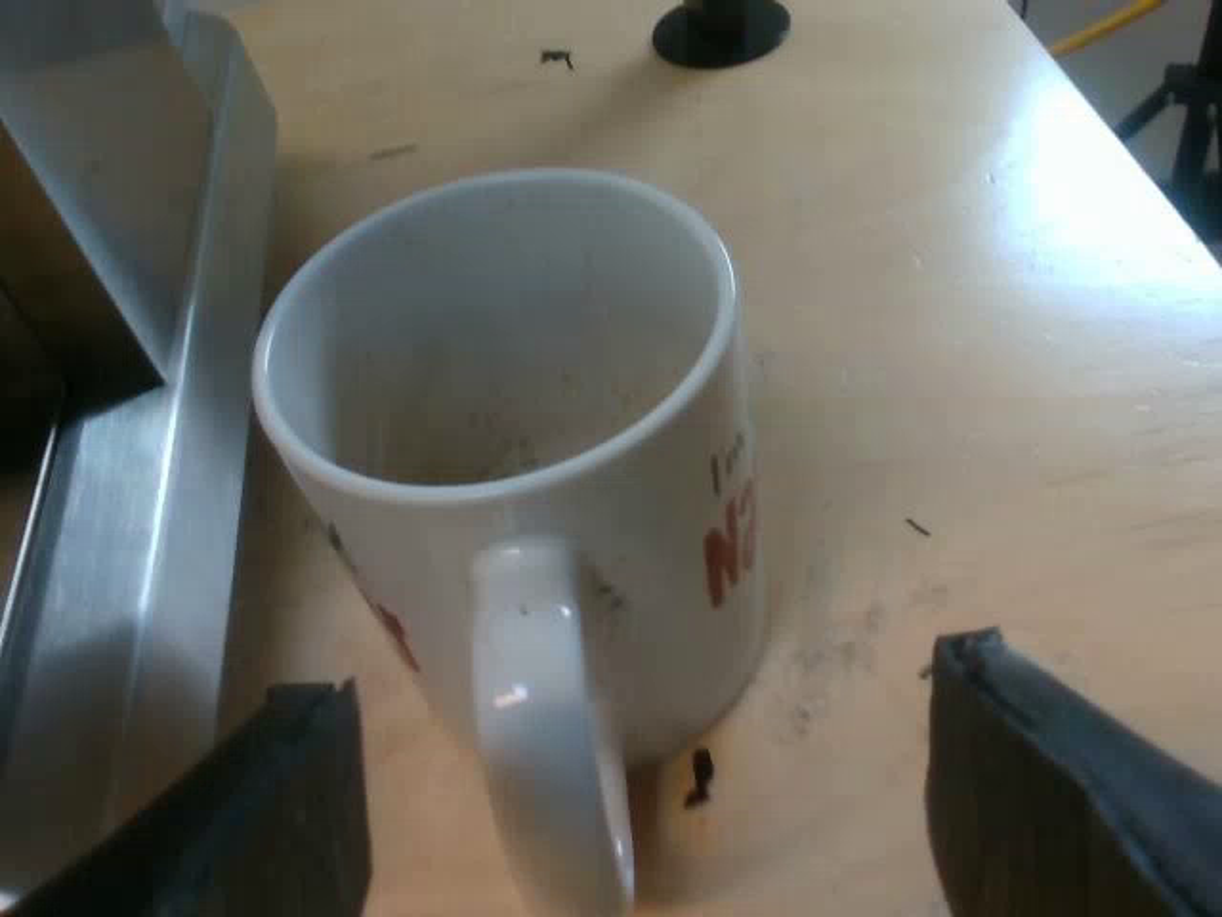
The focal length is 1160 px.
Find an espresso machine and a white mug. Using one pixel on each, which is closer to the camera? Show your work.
Espresso machine: at (138, 119), depth: about 28.0 cm
White mug: at (503, 371), depth: about 24.0 cm
Compare the depths: 24.0 < 28.0
Closer to the camera: white mug
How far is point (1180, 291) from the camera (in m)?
0.306
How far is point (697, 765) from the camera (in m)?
0.237
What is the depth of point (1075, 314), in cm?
30.6
